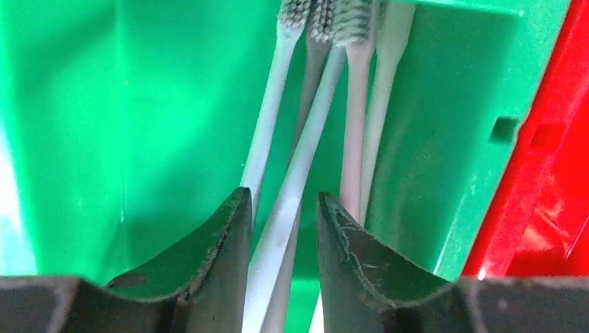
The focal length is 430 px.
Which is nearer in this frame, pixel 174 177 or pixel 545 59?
pixel 545 59

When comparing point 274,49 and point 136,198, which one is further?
point 136,198

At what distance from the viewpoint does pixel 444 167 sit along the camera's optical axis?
0.371ft

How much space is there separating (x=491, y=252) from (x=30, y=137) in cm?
11.5

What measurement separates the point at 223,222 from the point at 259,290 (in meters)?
0.044

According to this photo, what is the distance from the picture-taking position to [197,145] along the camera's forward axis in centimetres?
17.7

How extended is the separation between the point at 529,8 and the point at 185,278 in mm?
84

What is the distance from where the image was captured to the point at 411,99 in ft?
0.441

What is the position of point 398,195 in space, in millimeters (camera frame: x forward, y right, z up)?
(139, 33, -9)

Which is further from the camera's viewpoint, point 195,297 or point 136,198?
point 136,198

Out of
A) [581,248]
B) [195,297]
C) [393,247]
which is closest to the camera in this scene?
[195,297]

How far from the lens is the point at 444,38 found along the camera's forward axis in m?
0.114

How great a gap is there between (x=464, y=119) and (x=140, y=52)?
11.5cm

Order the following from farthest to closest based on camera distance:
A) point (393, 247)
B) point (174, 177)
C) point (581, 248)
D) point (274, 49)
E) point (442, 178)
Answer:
point (581, 248) > point (174, 177) > point (274, 49) > point (393, 247) > point (442, 178)

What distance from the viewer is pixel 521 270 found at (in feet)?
0.739

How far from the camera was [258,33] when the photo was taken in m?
0.157

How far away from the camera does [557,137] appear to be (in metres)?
0.099

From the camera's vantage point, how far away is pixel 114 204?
17.0 centimetres

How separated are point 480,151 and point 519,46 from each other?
0.081 ft

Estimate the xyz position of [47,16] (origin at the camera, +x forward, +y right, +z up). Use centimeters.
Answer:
(9.3, -5.5, 3.3)

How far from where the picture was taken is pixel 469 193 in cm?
10.6

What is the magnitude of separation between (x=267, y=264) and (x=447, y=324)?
0.114 metres

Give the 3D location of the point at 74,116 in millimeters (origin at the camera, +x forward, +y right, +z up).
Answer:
(116, -60, 14)
